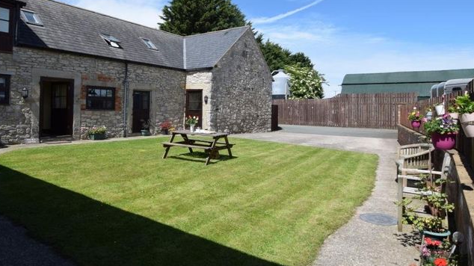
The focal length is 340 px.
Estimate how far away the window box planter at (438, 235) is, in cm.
385.2
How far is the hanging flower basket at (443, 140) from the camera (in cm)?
464.5
